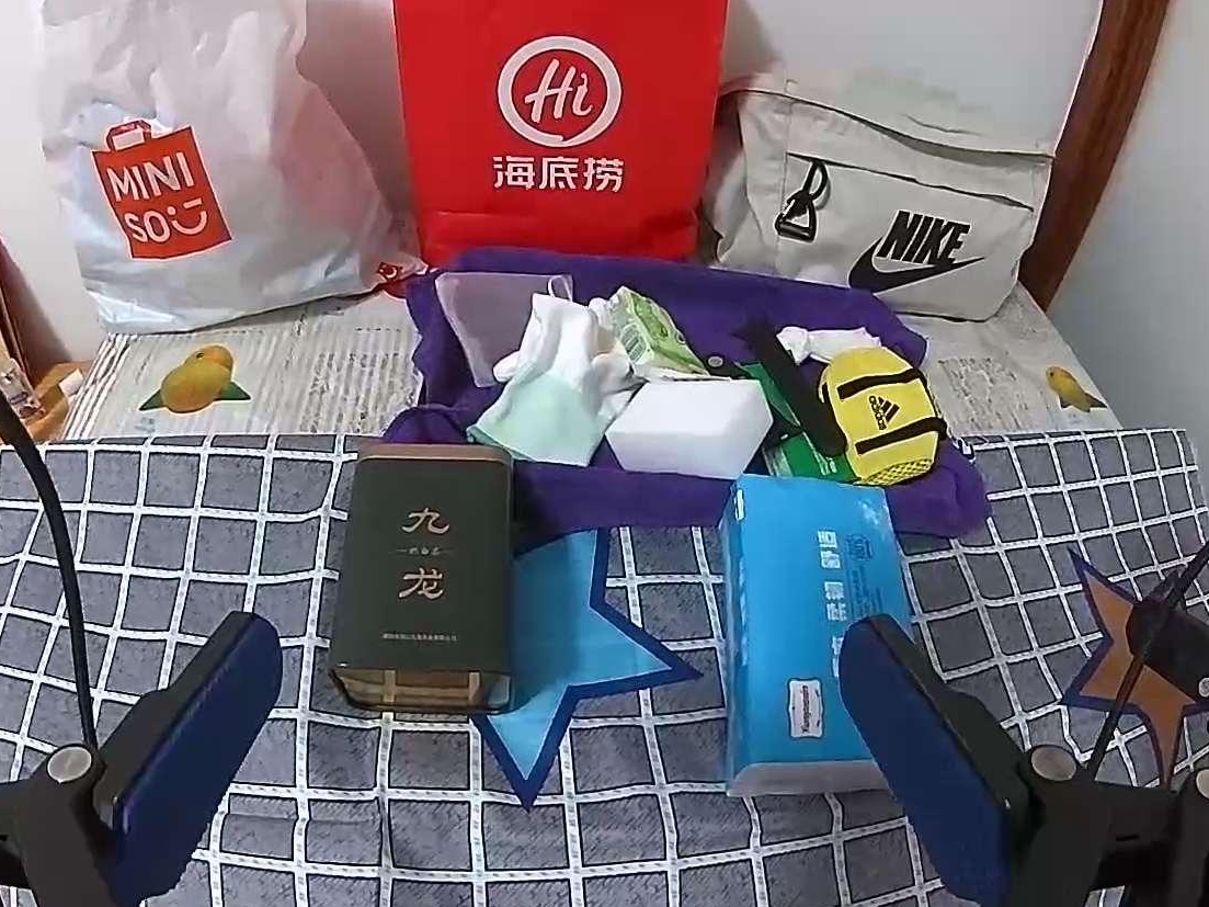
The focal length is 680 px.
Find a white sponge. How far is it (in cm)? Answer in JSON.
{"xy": [688, 429], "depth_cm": 35.2}
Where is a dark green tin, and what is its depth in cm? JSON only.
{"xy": [428, 577], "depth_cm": 28.4}
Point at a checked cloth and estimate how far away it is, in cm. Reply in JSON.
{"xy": [573, 906], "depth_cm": 24.0}
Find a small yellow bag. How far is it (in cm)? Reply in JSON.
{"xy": [880, 418], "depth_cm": 40.4}
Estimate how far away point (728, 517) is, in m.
0.351
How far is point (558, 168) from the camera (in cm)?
47.0
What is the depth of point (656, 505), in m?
0.366
